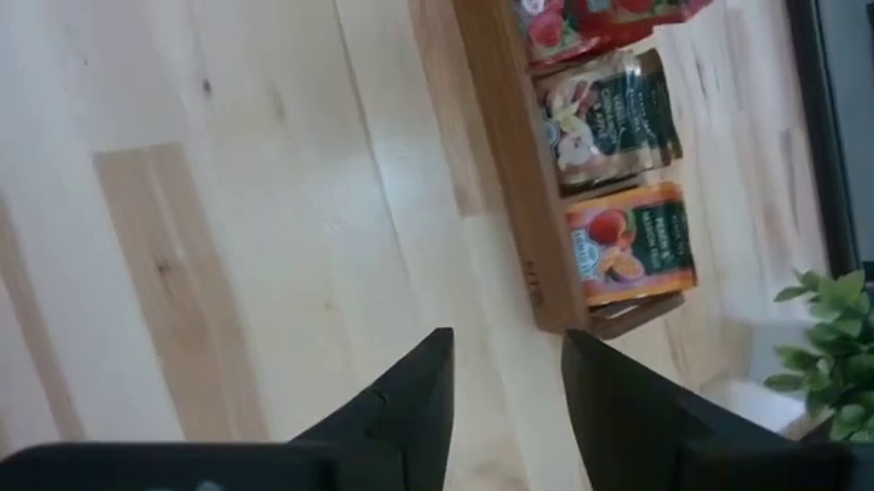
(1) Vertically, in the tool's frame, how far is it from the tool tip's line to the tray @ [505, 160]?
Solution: Up 1.4cm
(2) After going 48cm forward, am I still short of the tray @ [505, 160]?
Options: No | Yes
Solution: No
